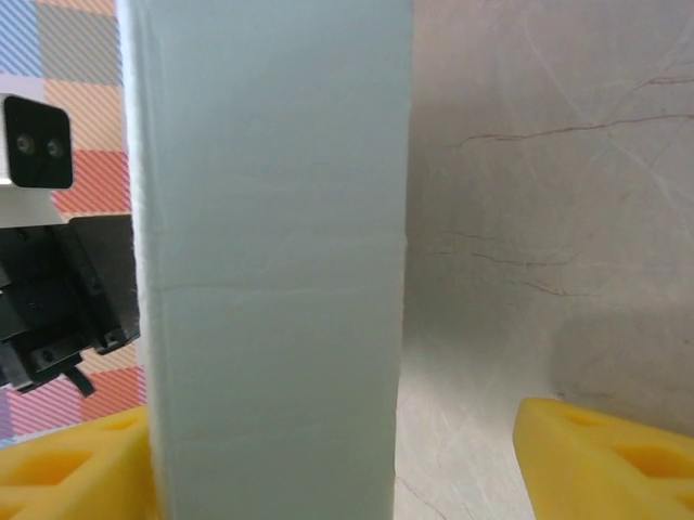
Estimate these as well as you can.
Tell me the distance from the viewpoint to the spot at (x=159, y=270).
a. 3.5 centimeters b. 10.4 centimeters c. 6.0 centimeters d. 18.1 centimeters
c. 6.0 centimeters
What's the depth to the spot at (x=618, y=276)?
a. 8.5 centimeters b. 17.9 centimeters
a. 8.5 centimeters
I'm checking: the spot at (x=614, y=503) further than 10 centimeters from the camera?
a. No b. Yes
a. No
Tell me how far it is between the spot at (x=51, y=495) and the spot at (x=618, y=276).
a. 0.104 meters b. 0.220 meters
a. 0.104 meters
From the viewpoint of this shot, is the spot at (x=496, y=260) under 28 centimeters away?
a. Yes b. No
a. Yes
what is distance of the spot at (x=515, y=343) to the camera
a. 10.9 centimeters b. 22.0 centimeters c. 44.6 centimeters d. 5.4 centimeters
a. 10.9 centimeters
